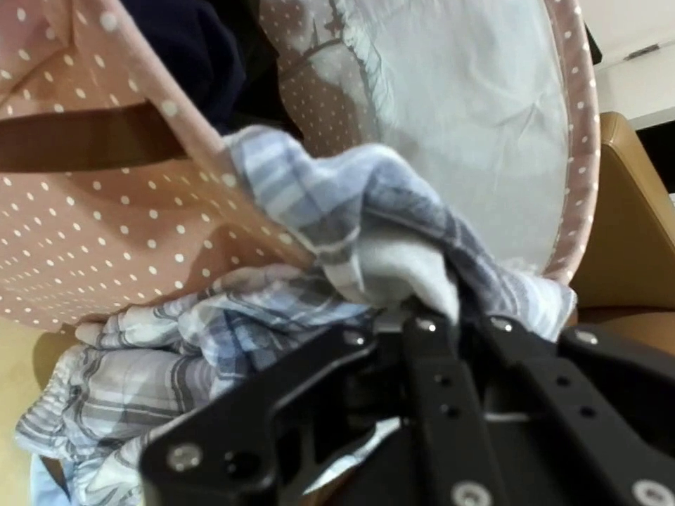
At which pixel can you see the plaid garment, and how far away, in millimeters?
(344,190), 126 millimeters

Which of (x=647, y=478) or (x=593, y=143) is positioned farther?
(x=593, y=143)

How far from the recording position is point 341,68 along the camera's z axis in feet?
1.557

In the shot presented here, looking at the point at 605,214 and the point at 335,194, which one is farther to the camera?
the point at 605,214

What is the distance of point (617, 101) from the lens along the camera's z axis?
1750mm

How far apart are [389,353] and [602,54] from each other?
2444mm

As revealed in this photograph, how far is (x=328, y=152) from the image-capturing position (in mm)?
538

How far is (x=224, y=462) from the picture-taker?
8.5 centimetres

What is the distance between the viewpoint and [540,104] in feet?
1.176

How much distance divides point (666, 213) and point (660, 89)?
769 mm

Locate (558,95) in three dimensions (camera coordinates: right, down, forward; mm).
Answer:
(152, -108, 351)

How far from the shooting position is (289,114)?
56.2 cm

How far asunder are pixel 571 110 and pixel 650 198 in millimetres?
822

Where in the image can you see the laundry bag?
(125, 232)

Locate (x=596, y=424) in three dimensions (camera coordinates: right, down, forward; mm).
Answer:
(43, 28, 85)

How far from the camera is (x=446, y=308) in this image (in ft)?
0.443

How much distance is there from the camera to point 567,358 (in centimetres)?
11.7

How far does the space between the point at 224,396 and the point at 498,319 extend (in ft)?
0.239

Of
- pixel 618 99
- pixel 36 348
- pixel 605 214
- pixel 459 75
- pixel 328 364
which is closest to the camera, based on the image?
pixel 328 364
